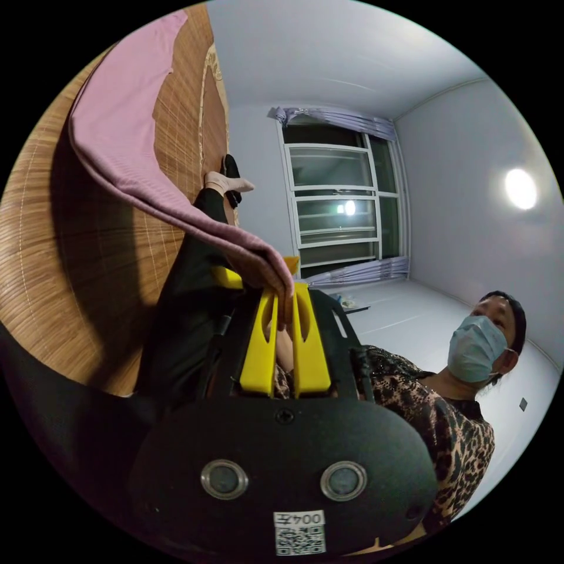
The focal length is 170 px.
How far into the scene is the point at [300, 238], counting from the camera, in cm? Just the number. 232
At what distance from the camera does the point at [337, 254] appear, in cm? Just the number. 257
distance from camera to the point at [251, 152], in cm? Just the number. 178
The point at [418, 359]: less than 200 centimetres from camera? Write 1 for yes and 0 for no. 1
How far does the point at [371, 269] lie from the point of view of this shot, in cm? Just the number. 253
Please report the distance between the lens and the point at [319, 161]. [cm] Just the number. 202
